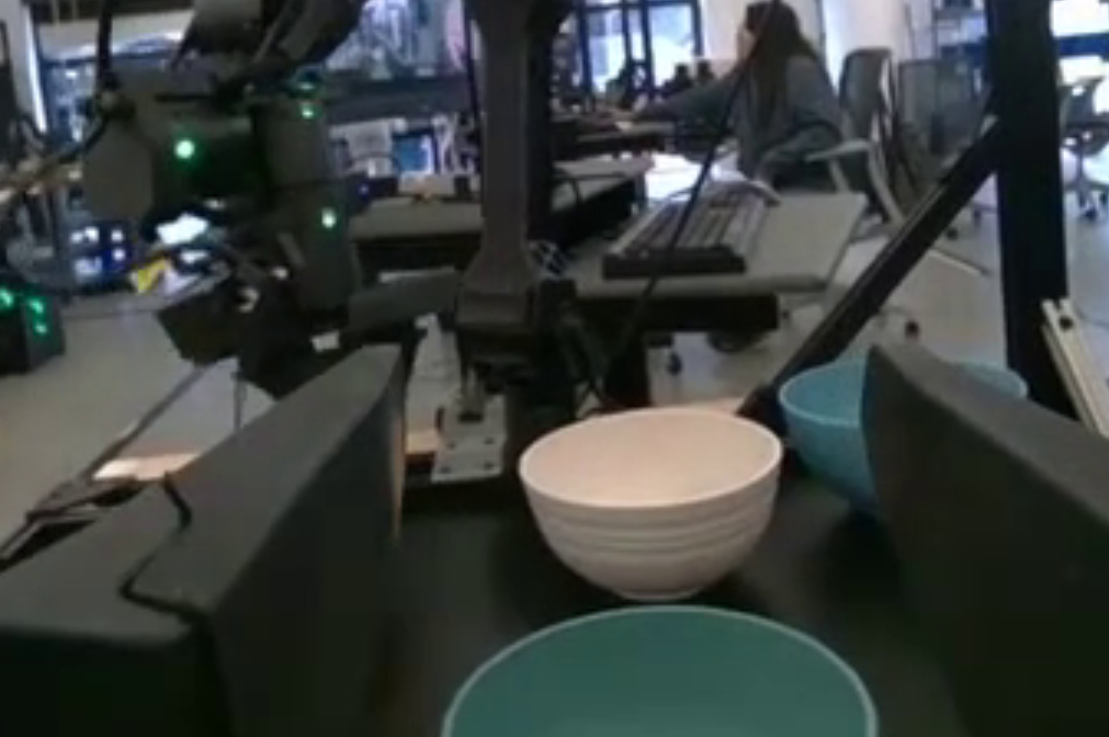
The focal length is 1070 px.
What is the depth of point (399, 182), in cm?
151.2
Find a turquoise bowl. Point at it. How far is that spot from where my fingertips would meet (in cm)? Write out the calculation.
Where the fingertips would meet: at (640, 400), depth ~ 11.0 cm
Turquoise bowl: at (653, 699), depth ~ 43.4 cm
Ahead = object depth - fingertip depth = 43.4 - 11.0 = 32.4 cm
Right of the fingertips ~ 3.6 cm
Down from the fingertips ~ 17.9 cm
Straight-line distance = sqrt(ahead**2 + right**2 + down**2) = sqrt(32.4**2 + 3.6**2 + 17.9**2) = 37.2 cm
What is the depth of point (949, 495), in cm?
8.8
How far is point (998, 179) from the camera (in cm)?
75.9
